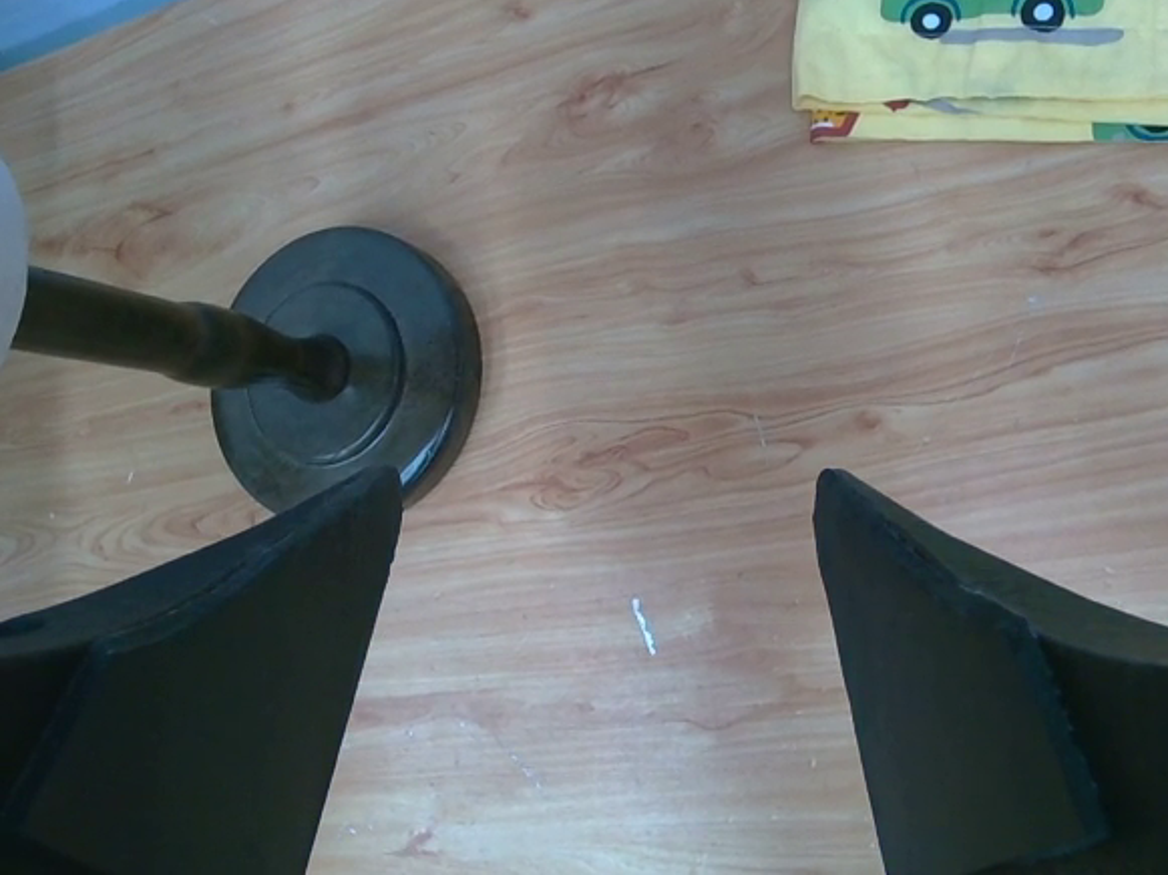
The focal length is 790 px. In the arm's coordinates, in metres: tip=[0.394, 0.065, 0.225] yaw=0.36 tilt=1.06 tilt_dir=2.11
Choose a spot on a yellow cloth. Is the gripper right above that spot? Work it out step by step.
Yellow cloth: pixel (967, 25)
Going straight down, the gripper lands at: (764, 505)
Offset right in the picture ≈ 0.096 m
Offset up in the picture ≈ 0.206 m
Picture right, in the arm's axes = (cos(yaw), sin(yaw)) = (cos(0.36), sin(0.36)) = (0.936, 0.352)
Picture up, in the arm's axes = (-sin(yaw), cos(yaw)) = (-0.352, 0.936)
Move = offset right · picture right + offset up · picture up = 0.096 · (0.936, 0.352) + 0.206 · (-0.352, 0.936) = (0.017, 0.227) m
Goal = tip + move = (0.394, 0.065) + (0.017, 0.227) = (0.411, 0.292) m
Distance to move = √(0.017² + 0.227²) = 0.228 m
Lined up (within 0.02 m)? 0.228 ≥ 0.02, so no
